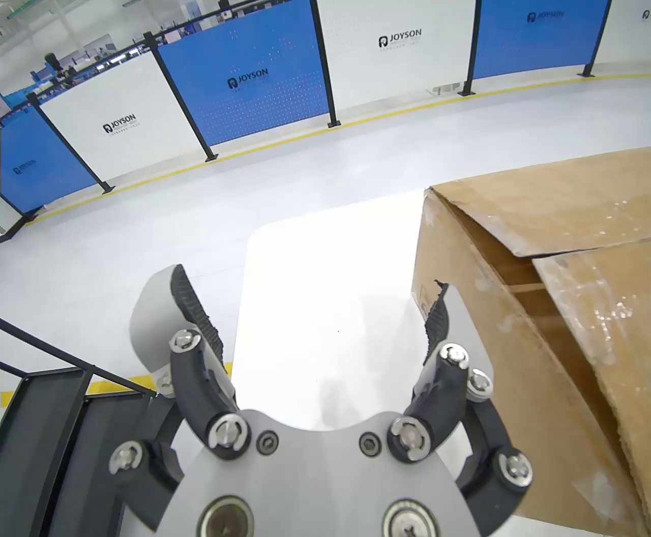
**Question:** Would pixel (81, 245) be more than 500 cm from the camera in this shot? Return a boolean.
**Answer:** False

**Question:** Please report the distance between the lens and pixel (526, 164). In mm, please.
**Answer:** 1530 mm.

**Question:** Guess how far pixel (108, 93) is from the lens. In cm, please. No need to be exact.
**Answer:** 216 cm.

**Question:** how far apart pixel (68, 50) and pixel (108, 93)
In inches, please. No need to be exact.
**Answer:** 136 in.

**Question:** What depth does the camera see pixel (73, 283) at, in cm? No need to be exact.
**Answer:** 177 cm.

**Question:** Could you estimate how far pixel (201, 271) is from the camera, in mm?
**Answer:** 1560 mm.

